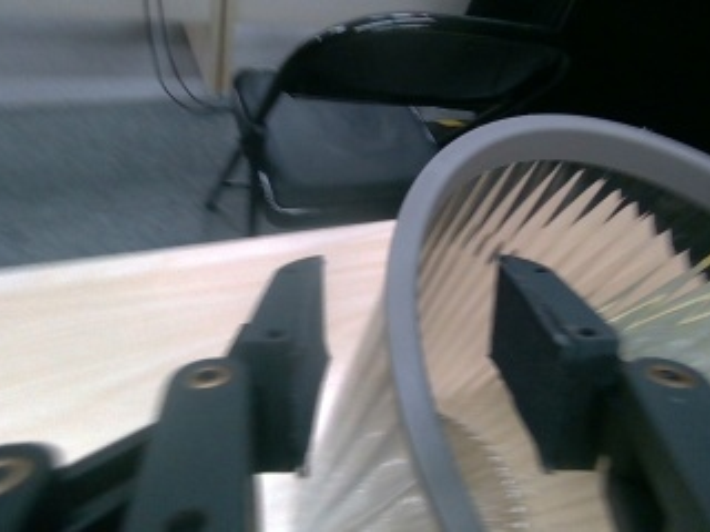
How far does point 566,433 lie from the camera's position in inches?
3.03

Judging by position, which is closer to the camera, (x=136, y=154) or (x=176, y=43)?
(x=136, y=154)

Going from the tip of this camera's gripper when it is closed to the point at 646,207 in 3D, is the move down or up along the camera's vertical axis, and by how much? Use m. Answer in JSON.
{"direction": "up", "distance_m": 0.032}

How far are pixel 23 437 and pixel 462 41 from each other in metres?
0.60

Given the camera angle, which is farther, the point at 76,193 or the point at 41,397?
the point at 76,193

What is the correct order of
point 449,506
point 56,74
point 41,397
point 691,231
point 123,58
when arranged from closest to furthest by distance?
1. point 449,506
2. point 691,231
3. point 41,397
4. point 56,74
5. point 123,58

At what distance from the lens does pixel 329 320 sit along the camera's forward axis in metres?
0.40

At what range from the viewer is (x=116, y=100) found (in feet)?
4.59

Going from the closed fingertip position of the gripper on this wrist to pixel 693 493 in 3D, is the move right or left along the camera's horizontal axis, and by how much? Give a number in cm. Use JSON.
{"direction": "right", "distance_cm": 2.4}

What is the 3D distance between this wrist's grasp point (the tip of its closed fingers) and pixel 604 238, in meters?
0.14

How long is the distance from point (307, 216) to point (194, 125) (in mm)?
770

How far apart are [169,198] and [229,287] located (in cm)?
94.3

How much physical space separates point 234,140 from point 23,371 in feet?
3.93

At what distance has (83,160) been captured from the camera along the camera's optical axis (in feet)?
4.08

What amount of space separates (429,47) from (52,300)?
49.9 centimetres

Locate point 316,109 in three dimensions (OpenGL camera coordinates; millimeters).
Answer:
(-75, 303, -934)

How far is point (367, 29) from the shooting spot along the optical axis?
543 millimetres

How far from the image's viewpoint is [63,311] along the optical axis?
34.7cm

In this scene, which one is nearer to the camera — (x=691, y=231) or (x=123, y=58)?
(x=691, y=231)

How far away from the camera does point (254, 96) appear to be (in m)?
0.90

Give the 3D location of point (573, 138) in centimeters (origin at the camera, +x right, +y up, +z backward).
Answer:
(8.5, 5.0, -18.5)

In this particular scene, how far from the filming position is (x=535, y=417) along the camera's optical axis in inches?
3.31

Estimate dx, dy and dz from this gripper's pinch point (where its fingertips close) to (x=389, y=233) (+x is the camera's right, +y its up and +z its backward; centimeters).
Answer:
(2.3, 3.9, -36.5)

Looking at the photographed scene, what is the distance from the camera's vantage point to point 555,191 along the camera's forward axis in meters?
0.20

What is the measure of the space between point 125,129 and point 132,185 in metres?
0.21

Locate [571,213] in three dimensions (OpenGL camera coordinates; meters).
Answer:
(0.093, 0.022, -0.205)

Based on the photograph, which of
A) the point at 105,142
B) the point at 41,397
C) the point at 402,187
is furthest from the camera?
the point at 105,142
